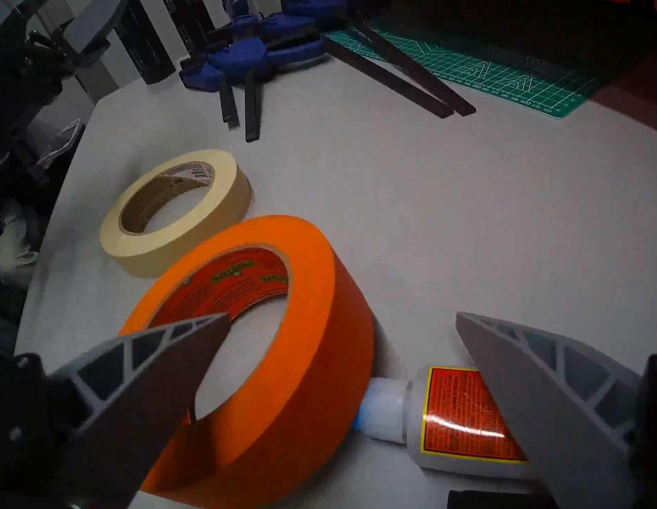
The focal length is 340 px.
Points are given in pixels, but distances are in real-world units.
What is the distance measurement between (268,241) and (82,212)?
0.301m

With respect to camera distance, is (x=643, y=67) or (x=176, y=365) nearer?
(x=176, y=365)

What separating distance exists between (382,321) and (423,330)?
0.020 metres

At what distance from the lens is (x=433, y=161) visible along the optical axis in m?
0.223

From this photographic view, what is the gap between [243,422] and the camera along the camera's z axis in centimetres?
9.3

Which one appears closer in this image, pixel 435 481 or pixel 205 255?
pixel 435 481

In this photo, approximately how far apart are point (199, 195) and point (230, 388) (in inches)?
6.94

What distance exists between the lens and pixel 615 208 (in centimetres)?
15.8

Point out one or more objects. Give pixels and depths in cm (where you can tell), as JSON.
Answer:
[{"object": "glue bottle", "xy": [462, 424], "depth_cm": 10.4}, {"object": "cream roll", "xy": [174, 221]}, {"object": "orange roll", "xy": [313, 317], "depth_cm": 10.7}]

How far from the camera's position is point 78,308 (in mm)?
234

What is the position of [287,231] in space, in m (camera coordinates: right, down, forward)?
(-0.018, -0.010, 0.143)

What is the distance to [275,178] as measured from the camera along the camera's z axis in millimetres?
265

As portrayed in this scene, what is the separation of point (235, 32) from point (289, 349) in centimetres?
53.3

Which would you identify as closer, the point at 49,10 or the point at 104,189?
the point at 104,189

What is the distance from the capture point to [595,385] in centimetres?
6.4

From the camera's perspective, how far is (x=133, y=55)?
553 millimetres

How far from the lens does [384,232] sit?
0.643 feet

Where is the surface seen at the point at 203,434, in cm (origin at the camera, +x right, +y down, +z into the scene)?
(-3.6, 5.2, 9.5)
